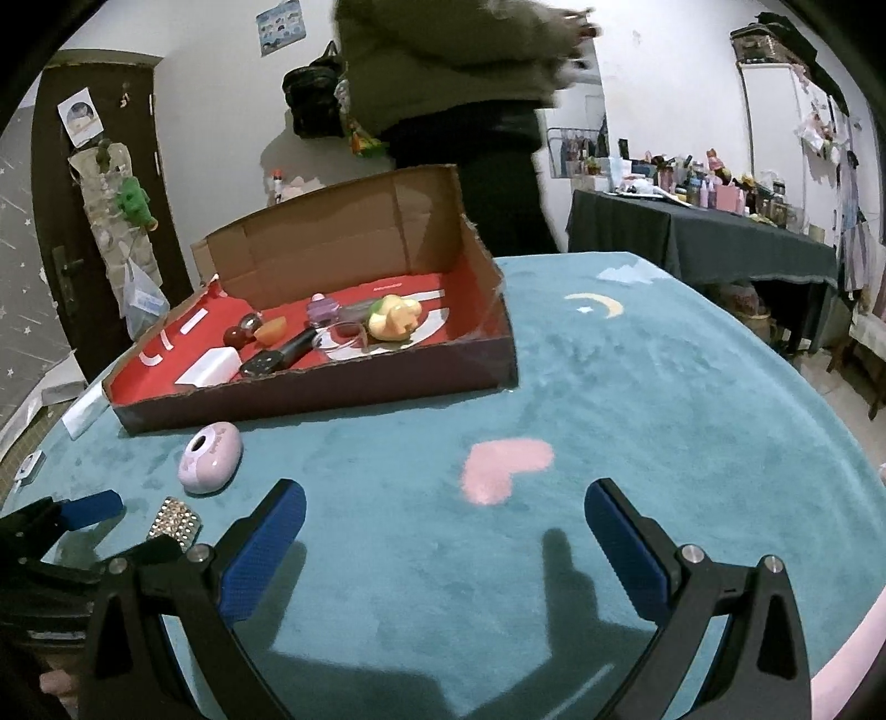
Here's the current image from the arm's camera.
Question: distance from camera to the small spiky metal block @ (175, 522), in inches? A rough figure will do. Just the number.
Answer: 5

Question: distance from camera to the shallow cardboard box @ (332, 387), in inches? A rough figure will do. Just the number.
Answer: 8

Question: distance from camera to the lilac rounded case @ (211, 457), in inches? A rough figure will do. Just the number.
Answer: 6

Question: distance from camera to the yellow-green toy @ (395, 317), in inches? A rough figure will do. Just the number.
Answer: 10

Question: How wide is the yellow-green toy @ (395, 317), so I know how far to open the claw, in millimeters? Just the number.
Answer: 39

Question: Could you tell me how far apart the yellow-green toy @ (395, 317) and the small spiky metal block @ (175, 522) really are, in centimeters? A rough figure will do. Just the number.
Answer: 21

